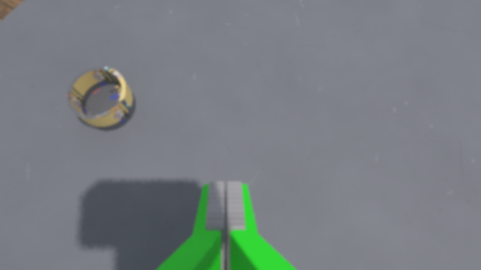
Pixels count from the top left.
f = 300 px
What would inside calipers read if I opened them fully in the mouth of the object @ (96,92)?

2.8cm

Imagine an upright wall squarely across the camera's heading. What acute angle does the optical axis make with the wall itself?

18 degrees

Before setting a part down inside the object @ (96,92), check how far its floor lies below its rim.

1.7cm

